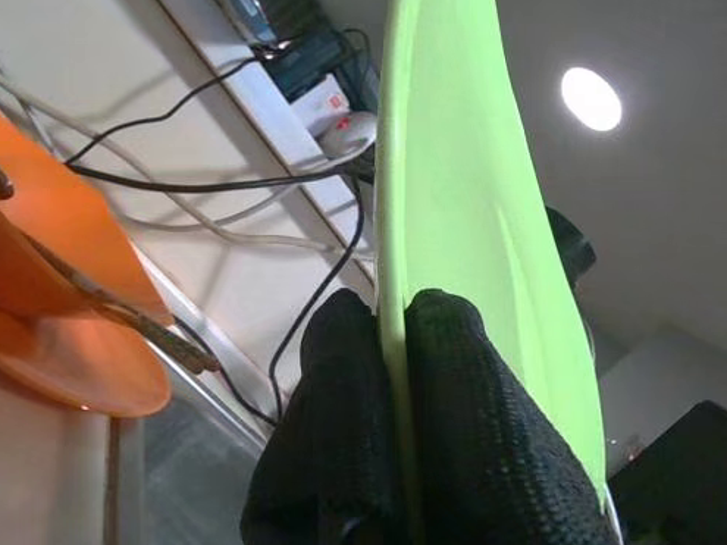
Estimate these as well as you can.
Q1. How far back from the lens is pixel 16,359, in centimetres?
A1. That's 29.3 centimetres.

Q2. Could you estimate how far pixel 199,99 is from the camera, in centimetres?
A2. Maybe 53.1 centimetres.

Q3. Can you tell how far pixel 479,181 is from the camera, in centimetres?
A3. Estimated at 19.3 centimetres.

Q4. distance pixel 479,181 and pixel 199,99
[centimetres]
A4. Best guess: 40.7 centimetres.

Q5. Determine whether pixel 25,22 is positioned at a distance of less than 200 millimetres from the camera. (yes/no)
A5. no

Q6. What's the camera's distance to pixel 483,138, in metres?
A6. Pixel 483,138 sits about 0.198 metres away.

